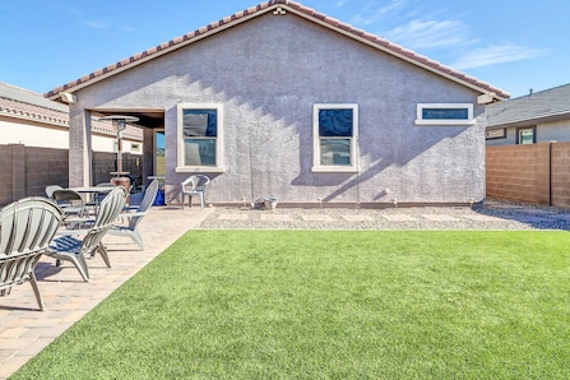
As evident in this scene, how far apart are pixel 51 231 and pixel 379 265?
4679 mm

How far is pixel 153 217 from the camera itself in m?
10.9

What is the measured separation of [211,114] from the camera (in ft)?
40.4

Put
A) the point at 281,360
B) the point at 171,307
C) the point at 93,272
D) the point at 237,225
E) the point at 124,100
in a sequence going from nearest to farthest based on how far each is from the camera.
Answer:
the point at 281,360 → the point at 171,307 → the point at 93,272 → the point at 237,225 → the point at 124,100

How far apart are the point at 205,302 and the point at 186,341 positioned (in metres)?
1.00

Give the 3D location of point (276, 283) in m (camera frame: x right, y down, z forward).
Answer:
(-0.13, 1.29, 5.27)

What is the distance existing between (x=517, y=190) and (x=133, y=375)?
52.4 feet

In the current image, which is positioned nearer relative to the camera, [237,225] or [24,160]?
[237,225]

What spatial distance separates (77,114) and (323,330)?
11746 mm

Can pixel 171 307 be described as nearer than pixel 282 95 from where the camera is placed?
Yes

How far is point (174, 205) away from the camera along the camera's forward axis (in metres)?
12.7

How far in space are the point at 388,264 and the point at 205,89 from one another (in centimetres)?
876

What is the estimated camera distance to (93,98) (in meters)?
12.1

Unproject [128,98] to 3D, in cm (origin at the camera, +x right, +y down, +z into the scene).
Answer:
(-526, -307, 1222)

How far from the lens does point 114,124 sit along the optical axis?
735 inches

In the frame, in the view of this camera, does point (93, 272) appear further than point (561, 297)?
Yes

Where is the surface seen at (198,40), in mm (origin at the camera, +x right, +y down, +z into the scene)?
(-2914, -5031, 12114)

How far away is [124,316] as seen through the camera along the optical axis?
13.6 ft

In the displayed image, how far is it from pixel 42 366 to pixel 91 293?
6.13 feet

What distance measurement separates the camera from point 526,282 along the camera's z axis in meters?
5.35

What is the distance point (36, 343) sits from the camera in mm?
3517

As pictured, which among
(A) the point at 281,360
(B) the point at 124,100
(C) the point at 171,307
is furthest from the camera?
(B) the point at 124,100

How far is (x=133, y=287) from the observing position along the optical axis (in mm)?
5112
